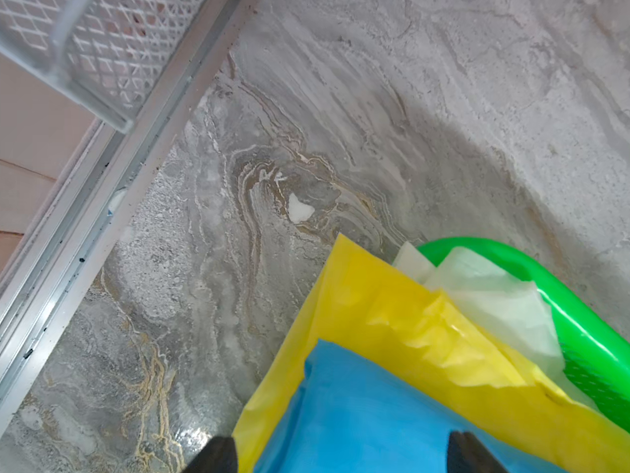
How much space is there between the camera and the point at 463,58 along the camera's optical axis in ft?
0.878

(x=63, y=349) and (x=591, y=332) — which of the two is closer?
(x=591, y=332)

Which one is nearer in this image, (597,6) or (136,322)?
(136,322)

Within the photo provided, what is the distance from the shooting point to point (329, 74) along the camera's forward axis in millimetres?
264

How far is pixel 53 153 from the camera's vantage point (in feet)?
0.926

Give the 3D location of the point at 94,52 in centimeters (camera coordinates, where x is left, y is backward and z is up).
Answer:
(5.6, -9.3, 4.4)

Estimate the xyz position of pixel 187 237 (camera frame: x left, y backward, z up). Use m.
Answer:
(0.092, -0.254, -0.002)

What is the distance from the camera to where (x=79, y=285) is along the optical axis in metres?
0.256

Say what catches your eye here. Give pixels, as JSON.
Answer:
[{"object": "blue raincoat", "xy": [362, 466]}]

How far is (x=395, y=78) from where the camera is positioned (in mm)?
265

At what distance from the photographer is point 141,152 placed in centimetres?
26.8

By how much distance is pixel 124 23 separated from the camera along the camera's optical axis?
98mm

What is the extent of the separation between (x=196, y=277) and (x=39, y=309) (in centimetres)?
13.1

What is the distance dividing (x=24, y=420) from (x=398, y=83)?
1.171 feet

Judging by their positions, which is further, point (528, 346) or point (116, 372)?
point (116, 372)

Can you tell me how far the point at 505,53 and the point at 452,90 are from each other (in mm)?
55

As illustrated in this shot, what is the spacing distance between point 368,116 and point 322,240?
0.097 metres

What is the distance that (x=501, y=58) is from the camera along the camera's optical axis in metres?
0.268
